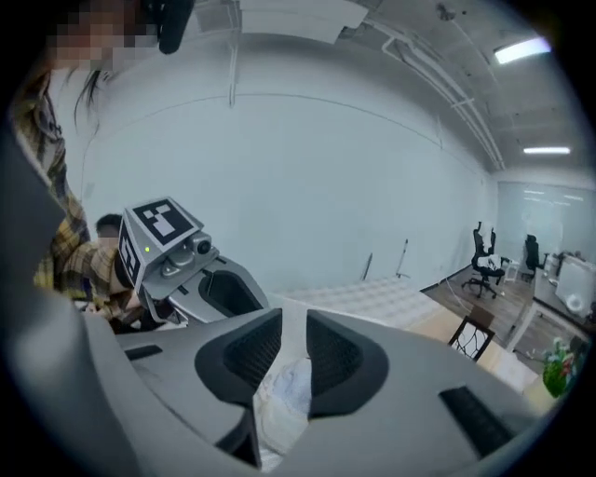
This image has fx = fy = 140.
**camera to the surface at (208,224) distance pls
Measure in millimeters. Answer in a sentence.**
The range from the camera to the surface at (208,224) is 918 mm.

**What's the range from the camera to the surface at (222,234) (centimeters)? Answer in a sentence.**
The surface at (222,234) is at a depth of 95 cm.

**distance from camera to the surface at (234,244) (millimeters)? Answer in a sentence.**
From where the picture was taken, the surface at (234,244) is about 980 mm away.

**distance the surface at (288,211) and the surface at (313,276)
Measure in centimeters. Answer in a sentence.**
The surface at (288,211) and the surface at (313,276) are 57 cm apart.

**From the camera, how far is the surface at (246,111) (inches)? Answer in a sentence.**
Measured from the camera, the surface at (246,111) is 31 in away.

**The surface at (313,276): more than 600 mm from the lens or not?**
Yes

